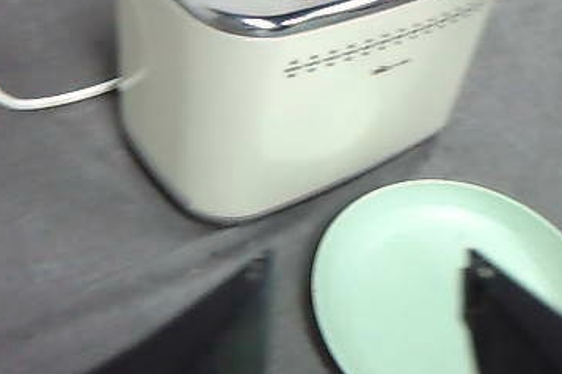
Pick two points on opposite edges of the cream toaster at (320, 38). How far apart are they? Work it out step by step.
Real span ≈ 25.1 cm
Endpoints: (120, 65), (486, 17)
Span in pixels = sqrt((486 - 120)^2 + (65 - 17)^2) = 369 px
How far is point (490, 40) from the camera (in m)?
0.728
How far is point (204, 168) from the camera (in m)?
0.443
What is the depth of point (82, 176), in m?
0.501
